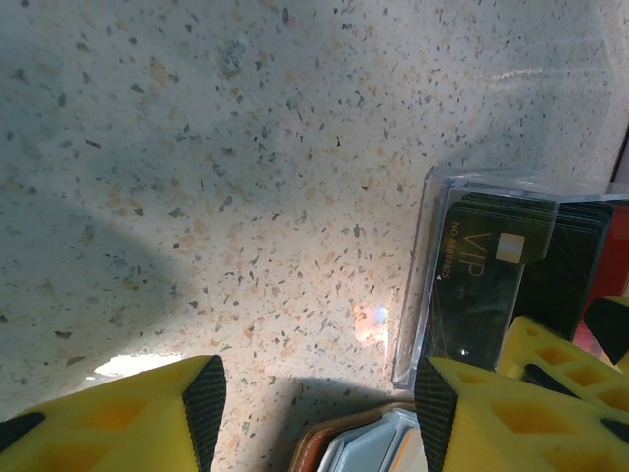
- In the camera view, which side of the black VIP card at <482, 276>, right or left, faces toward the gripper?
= left
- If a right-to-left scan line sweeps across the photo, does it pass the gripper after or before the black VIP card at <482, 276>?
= after
